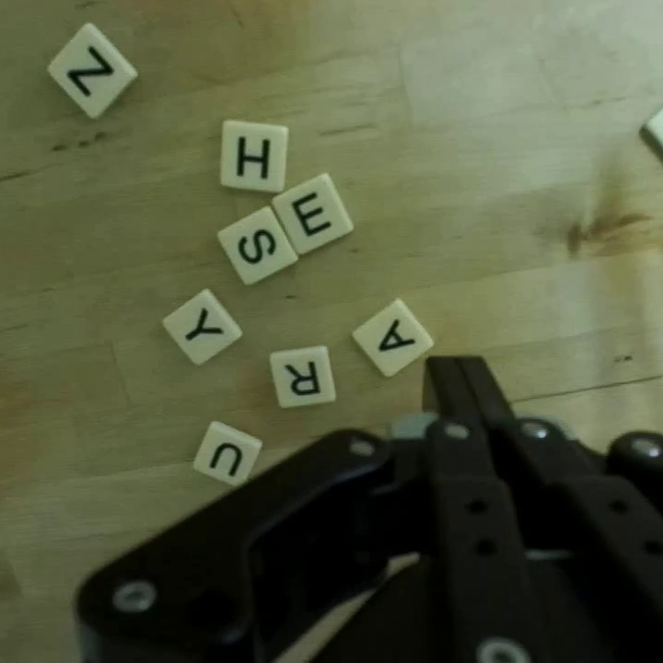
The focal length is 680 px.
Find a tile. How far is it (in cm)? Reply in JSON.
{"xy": [93, 72], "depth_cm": 19.2}
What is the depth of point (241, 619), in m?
0.086
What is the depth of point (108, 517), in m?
0.242
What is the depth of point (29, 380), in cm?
22.7
